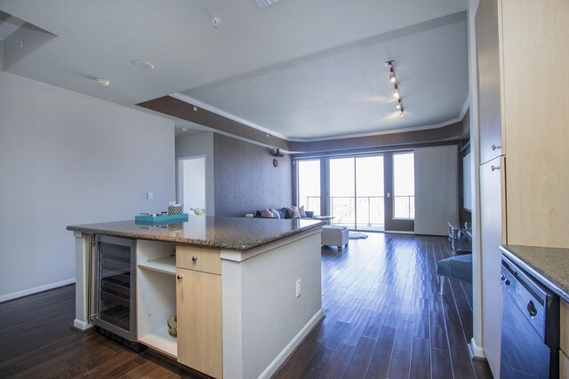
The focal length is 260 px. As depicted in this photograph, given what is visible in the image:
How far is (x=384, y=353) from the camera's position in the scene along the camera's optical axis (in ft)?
6.27

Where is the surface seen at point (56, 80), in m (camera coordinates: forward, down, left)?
(3.04, -1.28, 2.66)

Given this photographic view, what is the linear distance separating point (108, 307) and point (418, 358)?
2.42 metres

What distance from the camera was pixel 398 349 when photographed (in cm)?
196

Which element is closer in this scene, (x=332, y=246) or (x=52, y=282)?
(x=52, y=282)

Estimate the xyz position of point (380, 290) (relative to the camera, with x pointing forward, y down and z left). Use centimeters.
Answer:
(312, 121, -116)

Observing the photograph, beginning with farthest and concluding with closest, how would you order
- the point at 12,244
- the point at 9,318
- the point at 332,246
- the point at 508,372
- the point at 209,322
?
the point at 332,246, the point at 12,244, the point at 9,318, the point at 209,322, the point at 508,372

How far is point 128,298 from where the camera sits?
1.94 metres

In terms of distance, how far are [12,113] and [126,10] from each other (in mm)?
2155

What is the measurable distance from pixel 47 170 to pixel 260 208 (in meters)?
4.45

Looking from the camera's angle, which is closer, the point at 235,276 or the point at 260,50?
the point at 235,276

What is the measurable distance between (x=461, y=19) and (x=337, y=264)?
345cm

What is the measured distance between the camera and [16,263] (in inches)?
116

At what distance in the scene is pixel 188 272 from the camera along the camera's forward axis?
1.61 meters

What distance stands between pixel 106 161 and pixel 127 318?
8.57 feet

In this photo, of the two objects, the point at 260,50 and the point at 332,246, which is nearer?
the point at 260,50

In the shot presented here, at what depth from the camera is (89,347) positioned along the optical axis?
2002mm

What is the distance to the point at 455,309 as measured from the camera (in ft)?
8.57

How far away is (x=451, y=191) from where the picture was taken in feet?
21.6

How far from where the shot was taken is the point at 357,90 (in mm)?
4223

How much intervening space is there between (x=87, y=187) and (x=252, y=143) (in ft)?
12.6

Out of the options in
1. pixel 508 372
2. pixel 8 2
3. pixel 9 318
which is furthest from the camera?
pixel 9 318

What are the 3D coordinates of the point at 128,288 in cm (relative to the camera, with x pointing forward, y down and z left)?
(194, 74, 116)
